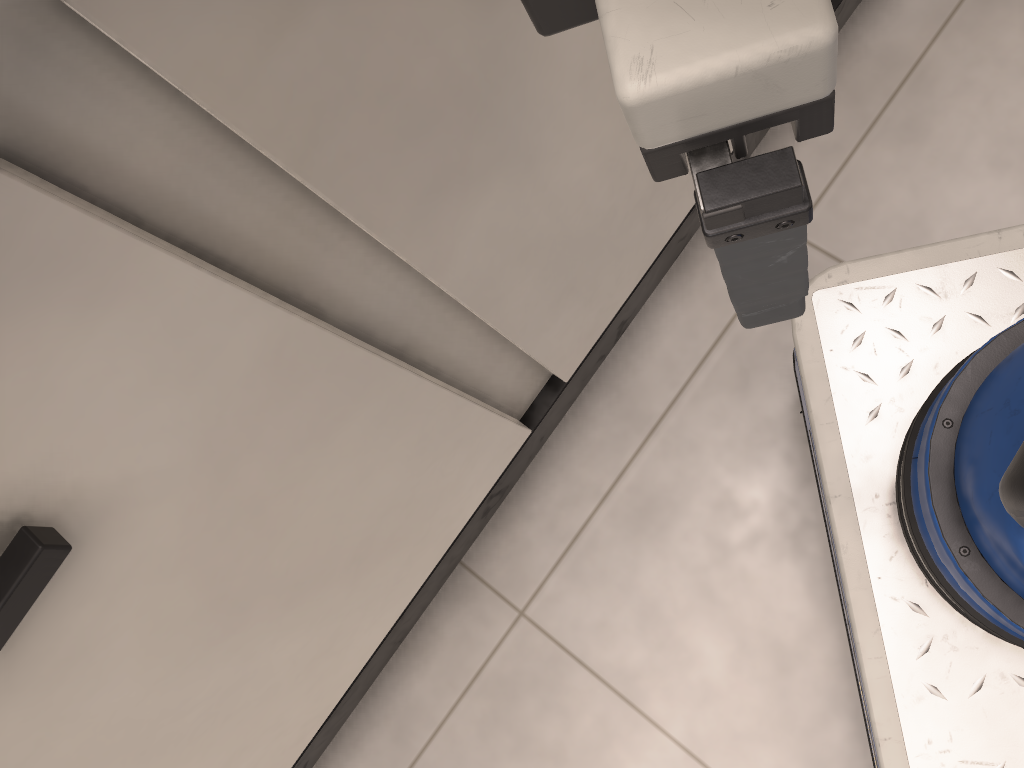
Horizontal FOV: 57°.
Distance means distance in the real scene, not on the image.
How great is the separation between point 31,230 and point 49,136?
40 millimetres

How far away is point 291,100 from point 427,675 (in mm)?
762

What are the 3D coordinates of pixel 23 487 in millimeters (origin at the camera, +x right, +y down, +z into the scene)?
(-222, 47, 433)

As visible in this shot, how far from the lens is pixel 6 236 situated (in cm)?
35.0

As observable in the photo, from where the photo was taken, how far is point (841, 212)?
1.002 m

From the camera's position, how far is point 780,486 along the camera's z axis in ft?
3.184

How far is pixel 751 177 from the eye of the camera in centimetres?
23.2

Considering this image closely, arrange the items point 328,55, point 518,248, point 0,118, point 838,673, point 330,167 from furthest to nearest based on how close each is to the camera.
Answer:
point 838,673, point 518,248, point 330,167, point 328,55, point 0,118

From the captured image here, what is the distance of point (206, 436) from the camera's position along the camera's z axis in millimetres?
523

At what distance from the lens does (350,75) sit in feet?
1.467

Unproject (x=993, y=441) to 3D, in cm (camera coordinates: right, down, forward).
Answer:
(24.0, 2.9, 47.4)

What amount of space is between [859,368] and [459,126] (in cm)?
36.0

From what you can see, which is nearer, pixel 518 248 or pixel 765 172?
pixel 765 172

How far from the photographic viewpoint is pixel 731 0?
0.664ft

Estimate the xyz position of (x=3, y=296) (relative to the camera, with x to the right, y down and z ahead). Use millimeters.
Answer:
(-194, -33, 364)

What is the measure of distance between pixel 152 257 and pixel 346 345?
7.19 inches

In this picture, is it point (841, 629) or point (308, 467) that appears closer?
point (308, 467)

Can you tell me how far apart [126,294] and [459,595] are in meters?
0.699

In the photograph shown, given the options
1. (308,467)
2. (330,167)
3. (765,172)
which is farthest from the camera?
(308,467)

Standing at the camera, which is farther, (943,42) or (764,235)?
(943,42)

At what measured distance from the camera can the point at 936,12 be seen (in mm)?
1011

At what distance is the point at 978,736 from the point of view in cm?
64.5

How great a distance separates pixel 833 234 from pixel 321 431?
62.6 centimetres
